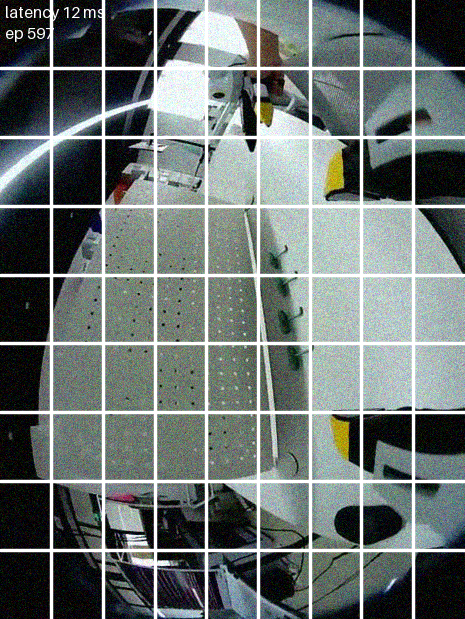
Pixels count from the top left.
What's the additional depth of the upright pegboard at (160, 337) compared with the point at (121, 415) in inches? 3.4
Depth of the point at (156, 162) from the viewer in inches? 162.6
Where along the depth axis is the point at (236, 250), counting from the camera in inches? 19.8
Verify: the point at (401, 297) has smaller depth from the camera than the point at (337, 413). No
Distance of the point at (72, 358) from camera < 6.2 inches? No
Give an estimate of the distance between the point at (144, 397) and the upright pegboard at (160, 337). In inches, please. 4.1
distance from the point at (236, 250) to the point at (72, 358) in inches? 17.0
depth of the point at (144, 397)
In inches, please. 10.4
